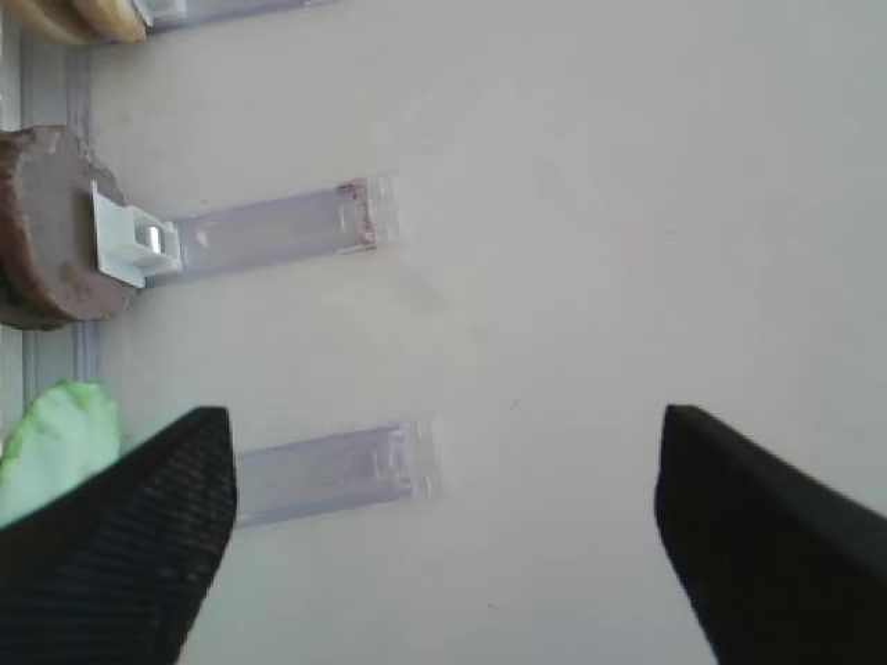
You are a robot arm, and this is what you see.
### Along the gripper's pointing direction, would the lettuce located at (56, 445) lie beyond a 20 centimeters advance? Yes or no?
no

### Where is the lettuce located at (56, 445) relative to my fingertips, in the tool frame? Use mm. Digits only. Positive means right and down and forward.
-148, 76, 120

